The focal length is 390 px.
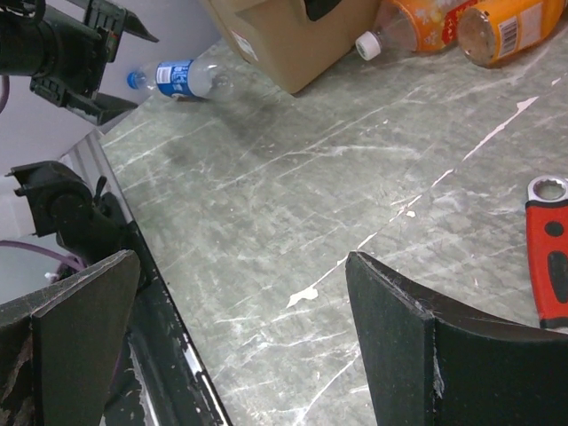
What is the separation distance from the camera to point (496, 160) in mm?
383

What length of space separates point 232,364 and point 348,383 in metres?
0.114

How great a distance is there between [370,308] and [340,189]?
1.046ft

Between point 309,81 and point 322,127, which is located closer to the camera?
point 322,127

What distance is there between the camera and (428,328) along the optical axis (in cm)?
8.2

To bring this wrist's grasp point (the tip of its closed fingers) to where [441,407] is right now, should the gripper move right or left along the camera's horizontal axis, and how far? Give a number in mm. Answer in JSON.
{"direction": "right", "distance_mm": 47}

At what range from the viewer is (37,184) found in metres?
0.393

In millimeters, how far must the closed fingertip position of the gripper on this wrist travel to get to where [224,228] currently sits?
321

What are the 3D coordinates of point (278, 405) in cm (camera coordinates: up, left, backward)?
(-16.9, 0.6, -33.8)

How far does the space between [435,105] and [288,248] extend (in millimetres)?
232

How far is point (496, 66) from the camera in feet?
1.445

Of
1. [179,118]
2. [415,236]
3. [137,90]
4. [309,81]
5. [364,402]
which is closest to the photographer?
[364,402]

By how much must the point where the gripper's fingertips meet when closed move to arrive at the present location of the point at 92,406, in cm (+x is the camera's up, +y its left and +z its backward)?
(-3.6, 3.8, 4.4)

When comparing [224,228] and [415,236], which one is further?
[224,228]

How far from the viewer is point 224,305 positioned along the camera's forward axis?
0.409 m

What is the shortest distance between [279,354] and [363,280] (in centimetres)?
26.0

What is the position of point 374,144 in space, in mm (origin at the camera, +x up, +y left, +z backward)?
(78, -103, -446)

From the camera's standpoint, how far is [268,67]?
0.519m

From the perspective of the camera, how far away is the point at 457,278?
0.340 meters

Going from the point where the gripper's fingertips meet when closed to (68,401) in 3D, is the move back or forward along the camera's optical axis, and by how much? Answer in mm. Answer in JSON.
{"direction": "back", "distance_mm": 57}

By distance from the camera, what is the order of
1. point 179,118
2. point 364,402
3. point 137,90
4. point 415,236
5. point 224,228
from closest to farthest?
point 364,402 → point 415,236 → point 224,228 → point 179,118 → point 137,90

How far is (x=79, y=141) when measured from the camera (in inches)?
27.62

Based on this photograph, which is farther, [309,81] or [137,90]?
[137,90]

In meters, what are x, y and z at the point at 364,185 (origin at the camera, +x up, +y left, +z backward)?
(0.029, -0.086, -0.423)

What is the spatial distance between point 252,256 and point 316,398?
0.161 metres

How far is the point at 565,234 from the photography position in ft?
1.030

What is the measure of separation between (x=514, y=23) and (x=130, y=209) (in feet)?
1.690
